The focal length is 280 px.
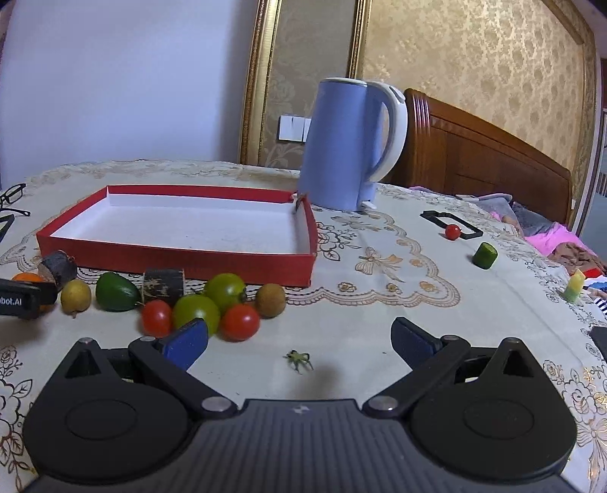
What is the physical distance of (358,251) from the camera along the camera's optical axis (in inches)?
13.73

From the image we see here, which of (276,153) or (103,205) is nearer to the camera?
(103,205)

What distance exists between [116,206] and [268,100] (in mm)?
689

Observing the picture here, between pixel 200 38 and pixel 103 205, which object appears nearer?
pixel 103 205

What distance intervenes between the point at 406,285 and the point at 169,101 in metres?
1.01

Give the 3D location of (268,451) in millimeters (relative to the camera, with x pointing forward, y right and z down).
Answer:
(43, -6, 37)

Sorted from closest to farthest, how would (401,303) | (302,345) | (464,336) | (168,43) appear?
(302,345), (464,336), (401,303), (168,43)

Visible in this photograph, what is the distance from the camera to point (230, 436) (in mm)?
46

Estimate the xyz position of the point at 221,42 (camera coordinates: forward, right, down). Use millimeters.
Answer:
(792, -288, -769)

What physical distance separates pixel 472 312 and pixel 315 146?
359 mm

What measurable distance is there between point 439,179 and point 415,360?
1.16 meters

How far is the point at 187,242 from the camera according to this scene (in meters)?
0.31

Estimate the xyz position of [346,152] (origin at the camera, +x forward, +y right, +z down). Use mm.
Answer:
(443, 76, -167)

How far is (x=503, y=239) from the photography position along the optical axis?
49.5cm

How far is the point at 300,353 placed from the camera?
19.3 cm

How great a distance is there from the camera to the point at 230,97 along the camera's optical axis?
90.6 cm

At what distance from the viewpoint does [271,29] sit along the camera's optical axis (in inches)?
28.64

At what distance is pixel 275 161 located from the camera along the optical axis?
0.98 meters

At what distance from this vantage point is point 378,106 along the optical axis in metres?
0.41

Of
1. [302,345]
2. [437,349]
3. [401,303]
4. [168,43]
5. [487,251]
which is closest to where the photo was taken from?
[437,349]

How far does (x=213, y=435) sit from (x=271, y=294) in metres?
0.17

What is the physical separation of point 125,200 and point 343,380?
1.323 feet

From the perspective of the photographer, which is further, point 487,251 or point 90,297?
point 487,251
